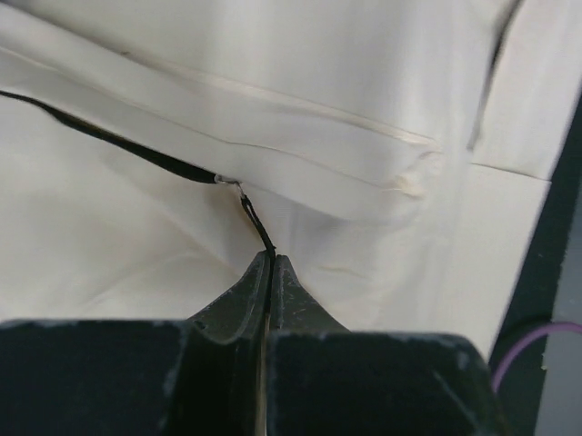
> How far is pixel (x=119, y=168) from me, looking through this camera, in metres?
0.174 metres
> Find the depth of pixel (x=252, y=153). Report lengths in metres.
0.180 metres
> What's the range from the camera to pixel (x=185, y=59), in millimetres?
171 millimetres
